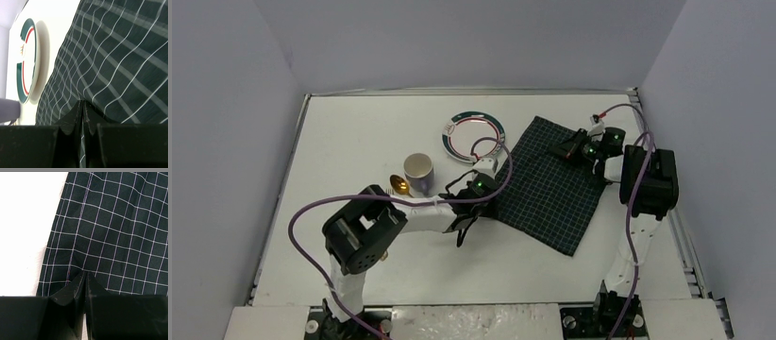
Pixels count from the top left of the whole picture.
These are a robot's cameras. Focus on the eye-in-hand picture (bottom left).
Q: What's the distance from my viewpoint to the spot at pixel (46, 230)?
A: 5.3 inches
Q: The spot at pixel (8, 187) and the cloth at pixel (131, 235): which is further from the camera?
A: The cloth at pixel (131, 235)
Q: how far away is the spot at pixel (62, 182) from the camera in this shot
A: 5.4 inches
